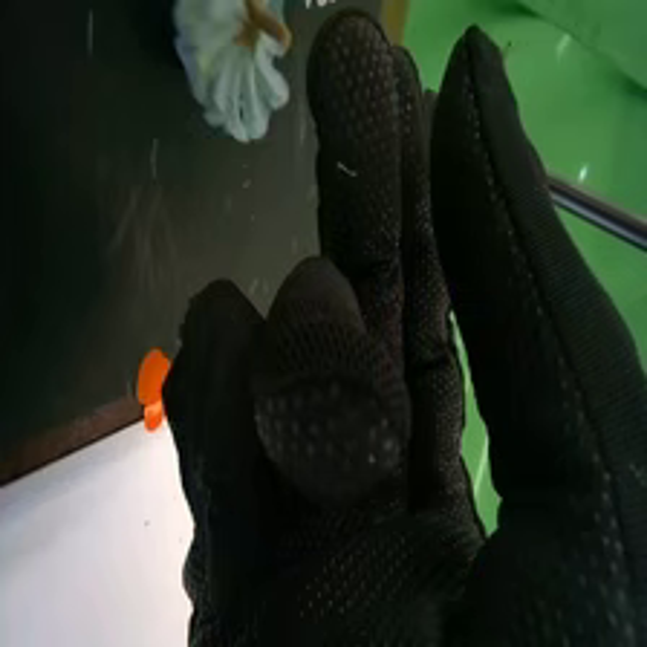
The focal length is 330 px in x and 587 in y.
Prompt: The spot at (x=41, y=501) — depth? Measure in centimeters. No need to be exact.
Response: It's about 10cm away.

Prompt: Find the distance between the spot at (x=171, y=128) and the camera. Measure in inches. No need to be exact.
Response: Close to 4in.

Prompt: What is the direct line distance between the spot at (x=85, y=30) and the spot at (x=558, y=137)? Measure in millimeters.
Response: I get 1387mm.

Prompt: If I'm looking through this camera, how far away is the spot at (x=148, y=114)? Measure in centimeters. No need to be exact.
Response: Approximately 10cm.

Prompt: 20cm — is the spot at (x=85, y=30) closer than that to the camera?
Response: yes

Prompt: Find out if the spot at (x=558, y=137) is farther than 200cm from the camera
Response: no

